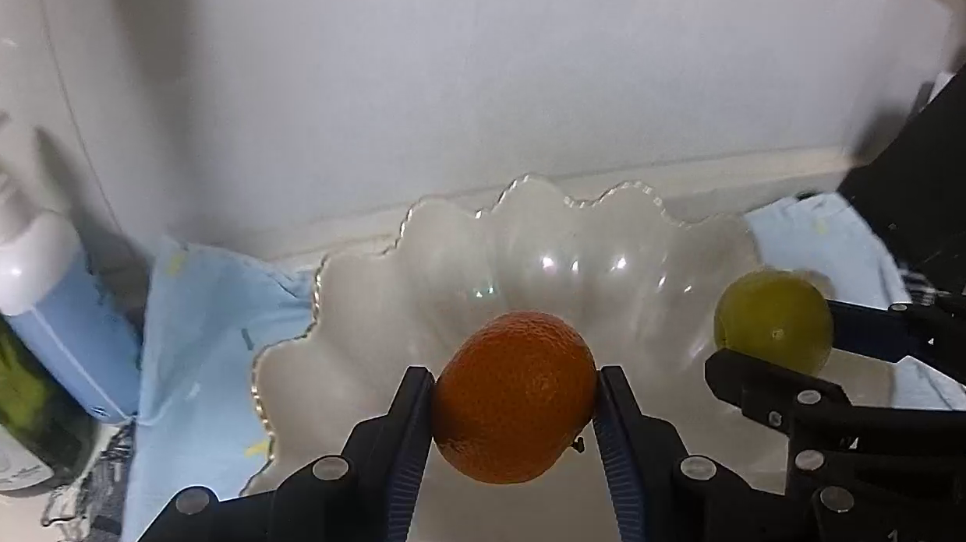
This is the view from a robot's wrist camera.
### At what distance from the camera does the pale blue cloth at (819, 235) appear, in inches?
13.1 inches

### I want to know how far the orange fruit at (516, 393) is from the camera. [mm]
100 millimeters

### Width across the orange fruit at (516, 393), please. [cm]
3.4 centimeters

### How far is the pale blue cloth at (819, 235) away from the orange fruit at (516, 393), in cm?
34.4 centimeters

